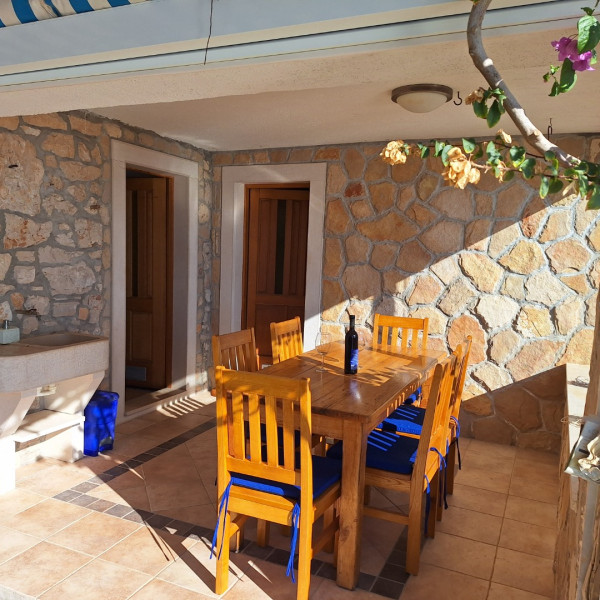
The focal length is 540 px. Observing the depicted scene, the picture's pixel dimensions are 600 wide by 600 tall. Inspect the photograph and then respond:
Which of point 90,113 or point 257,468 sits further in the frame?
point 90,113

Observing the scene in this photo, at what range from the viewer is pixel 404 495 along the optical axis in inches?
125

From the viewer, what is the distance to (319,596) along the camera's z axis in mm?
2205

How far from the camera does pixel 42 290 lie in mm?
3494

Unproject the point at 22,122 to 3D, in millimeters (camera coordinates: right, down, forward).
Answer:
(-1702, -1089, 3285)

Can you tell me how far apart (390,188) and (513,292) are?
127 centimetres

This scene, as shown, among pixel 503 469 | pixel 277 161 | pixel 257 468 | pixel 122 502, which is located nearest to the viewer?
pixel 257 468

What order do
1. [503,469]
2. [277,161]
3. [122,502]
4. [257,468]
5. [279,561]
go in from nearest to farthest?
[257,468]
[279,561]
[122,502]
[503,469]
[277,161]

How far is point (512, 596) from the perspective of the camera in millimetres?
2266

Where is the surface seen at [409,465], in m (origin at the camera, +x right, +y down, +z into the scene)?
(0.49, 0.74, 2.38)

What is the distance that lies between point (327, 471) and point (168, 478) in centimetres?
143

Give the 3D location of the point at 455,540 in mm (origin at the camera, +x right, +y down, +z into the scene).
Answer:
(784, 1212, 2699)

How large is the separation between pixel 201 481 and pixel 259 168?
2833 mm

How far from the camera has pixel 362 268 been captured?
452cm

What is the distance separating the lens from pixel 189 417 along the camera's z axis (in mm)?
4480

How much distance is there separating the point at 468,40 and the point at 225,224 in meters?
3.97

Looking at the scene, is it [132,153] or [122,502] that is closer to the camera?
[122,502]

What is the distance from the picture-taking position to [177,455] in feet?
12.0

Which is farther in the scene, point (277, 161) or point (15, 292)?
point (277, 161)

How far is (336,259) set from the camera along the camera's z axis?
4605mm

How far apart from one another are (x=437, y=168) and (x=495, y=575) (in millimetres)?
2927

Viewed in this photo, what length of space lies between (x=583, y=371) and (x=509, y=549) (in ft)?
5.33

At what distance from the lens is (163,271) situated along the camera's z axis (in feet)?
16.3
